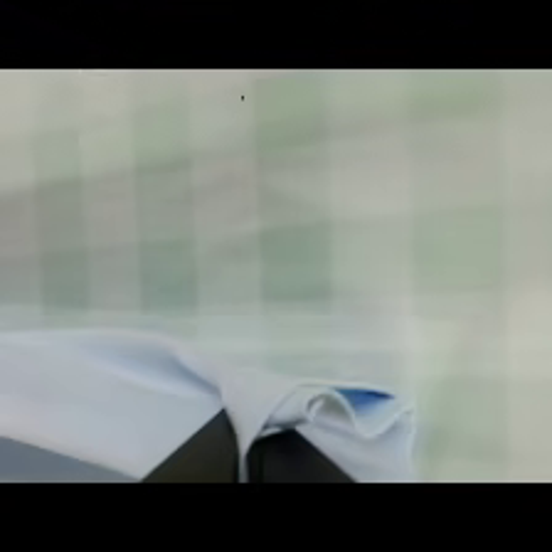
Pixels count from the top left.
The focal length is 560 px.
The camera sees pixel x=319, y=311 at a depth of 29.4 cm.
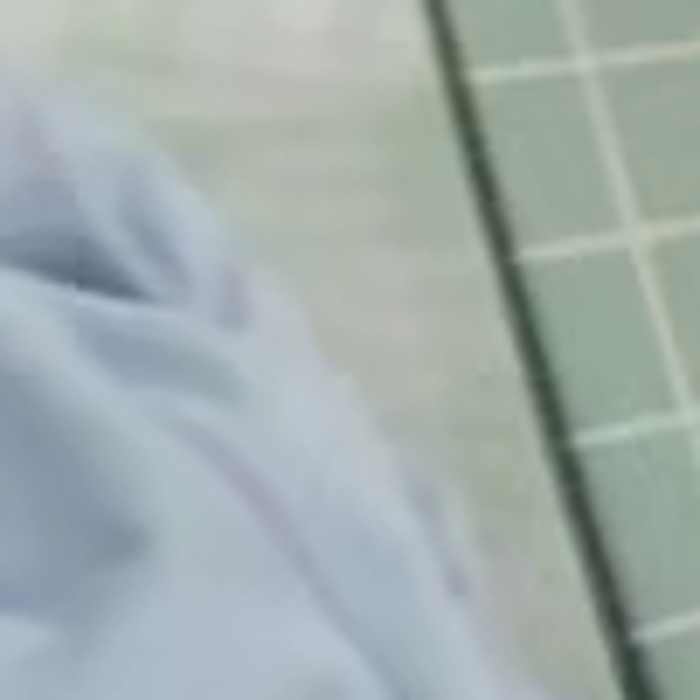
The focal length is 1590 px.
The camera sees pixel x=211, y=398 at a depth of 39.7 cm.
